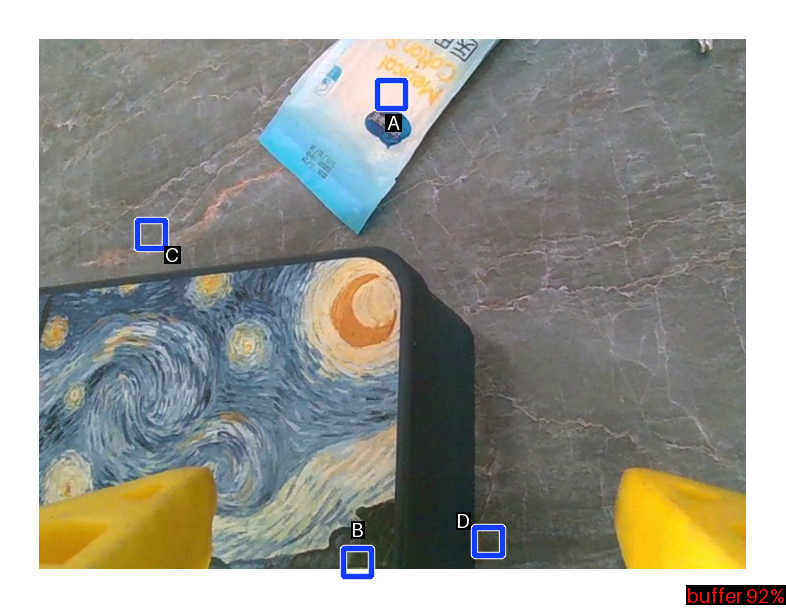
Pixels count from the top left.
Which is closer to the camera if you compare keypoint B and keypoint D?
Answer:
keypoint B
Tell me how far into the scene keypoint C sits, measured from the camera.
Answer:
approximately 11.3 inches
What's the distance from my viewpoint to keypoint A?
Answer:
approximately 9.0 inches
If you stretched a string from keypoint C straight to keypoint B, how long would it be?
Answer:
approximately 9.3 inches
